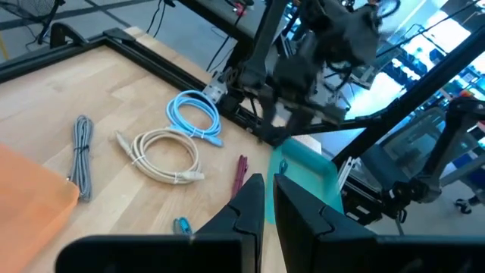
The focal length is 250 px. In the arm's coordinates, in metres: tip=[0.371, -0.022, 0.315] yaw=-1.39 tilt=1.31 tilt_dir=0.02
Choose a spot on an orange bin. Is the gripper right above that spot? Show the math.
Orange bin: pixel (39, 196)
Where the gripper would land: below the picture
Error right in the picture ≈ -0.161 m
Error up in the picture ≈ 0.144 m
Picture right, in the arm's axes = (cos(yaw), sin(yaw)) = (cos(-1.39), sin(-1.39)) = (0.180, -0.984)
Picture up, in the arm's axes = (-sin(yaw), cos(yaw)) = (0.984, 0.180)
Move = error right × picture right + error up × picture up = -0.161 × (0.180, -0.984) + 0.144 × (0.984, 0.180) = (0.113, 0.184) m
Target = tip + move = (0.371, -0.022) + (0.113, 0.184) = (0.484, 0.162) m
Distance to move = √(0.113² + 0.184²) = 0.216 m
Lined up (within 0.02 m)? 0.216 ≥ 0.02, so no
